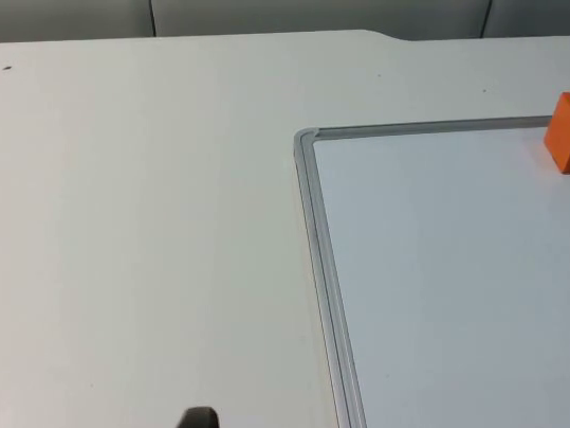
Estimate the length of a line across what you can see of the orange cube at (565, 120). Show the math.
Real size ≈ 6.7 cm
Edge pixels: (565, 92), (565, 173)
Size in the image = 173 − 92 = 81 px
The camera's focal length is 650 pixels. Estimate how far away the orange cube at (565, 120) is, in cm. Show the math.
Distance from the camera = focal length × real size ÷ size in the image = 650 × 6.7 ÷ 81 = 53.8 cm
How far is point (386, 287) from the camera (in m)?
0.48
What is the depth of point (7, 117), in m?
0.63
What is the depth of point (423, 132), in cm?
60.9
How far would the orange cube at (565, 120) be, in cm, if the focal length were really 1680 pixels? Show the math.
Distance from the camera = focal length × real size ÷ size in the image = 1680 × 6.7 ÷ 81 = 139.0 cm
